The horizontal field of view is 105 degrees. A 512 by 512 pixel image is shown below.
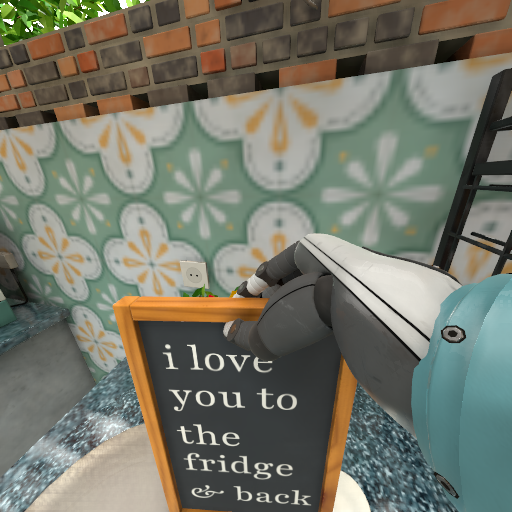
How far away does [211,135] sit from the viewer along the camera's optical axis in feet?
1.408

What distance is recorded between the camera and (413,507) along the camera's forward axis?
291 mm

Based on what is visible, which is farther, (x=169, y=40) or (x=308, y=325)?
(x=169, y=40)

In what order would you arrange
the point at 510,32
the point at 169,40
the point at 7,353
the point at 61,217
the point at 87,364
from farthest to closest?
the point at 87,364, the point at 7,353, the point at 61,217, the point at 169,40, the point at 510,32

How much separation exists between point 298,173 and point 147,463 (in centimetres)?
60.9

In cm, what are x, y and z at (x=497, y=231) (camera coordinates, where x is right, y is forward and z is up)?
(44.7, 36.3, 4.5)

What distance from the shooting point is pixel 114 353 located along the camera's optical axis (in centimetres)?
84.1

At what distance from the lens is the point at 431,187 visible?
36.5 centimetres

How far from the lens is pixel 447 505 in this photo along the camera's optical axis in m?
0.291

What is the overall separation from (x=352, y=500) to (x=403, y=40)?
28.79 inches

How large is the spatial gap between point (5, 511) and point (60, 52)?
2.944 feet

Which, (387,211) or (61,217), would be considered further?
(61,217)

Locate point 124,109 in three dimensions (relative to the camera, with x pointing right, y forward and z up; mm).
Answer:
(-318, 475, 354)

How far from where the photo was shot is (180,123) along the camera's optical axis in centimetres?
43.6

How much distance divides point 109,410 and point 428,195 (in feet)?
2.597

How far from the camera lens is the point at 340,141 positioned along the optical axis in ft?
1.229

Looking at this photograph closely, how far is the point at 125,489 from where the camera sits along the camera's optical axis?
0.316 m

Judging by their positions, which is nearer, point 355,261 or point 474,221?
point 355,261

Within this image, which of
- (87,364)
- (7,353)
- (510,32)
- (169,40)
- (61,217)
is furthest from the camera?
(87,364)

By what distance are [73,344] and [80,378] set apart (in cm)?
17.7

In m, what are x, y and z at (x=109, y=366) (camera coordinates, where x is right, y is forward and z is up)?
(-0.664, 0.891, -0.501)

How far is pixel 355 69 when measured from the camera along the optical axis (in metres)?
0.389

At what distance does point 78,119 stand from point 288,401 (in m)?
0.747
